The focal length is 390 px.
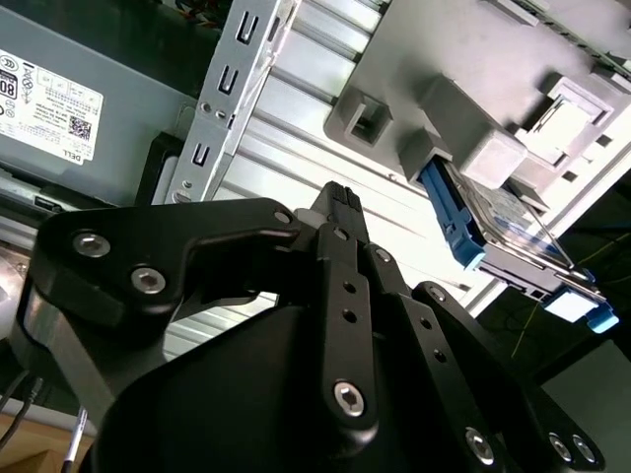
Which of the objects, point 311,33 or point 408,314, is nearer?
point 408,314

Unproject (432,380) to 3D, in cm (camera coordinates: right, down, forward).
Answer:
(2.3, 2.9, 7.6)

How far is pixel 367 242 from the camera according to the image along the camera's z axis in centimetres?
13.4

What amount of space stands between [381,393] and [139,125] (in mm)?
172

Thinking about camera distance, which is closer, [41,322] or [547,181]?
[41,322]

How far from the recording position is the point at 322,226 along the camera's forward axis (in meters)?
0.124

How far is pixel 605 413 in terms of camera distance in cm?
156.8

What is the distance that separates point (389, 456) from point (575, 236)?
161.5 cm

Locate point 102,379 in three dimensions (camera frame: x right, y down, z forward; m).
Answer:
(-0.035, 0.024, 0.063)

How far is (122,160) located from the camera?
200 mm

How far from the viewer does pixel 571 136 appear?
0.328 metres

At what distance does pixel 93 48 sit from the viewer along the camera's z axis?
0.173 metres

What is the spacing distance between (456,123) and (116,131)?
199 millimetres

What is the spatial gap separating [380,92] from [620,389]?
1837 millimetres

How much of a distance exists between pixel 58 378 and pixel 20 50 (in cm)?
16.6

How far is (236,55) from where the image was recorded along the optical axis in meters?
0.157

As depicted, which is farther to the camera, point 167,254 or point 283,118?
point 283,118

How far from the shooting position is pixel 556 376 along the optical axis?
179.6 cm

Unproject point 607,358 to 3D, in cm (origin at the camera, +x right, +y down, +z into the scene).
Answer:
(122.9, 51.8, 161.4)

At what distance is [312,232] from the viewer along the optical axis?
0.405ft

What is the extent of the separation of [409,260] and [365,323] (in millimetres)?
362

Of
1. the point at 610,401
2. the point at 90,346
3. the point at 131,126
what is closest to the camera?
the point at 90,346

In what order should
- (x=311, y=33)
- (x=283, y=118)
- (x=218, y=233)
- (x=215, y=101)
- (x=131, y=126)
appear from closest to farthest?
(x=218, y=233), (x=215, y=101), (x=131, y=126), (x=311, y=33), (x=283, y=118)
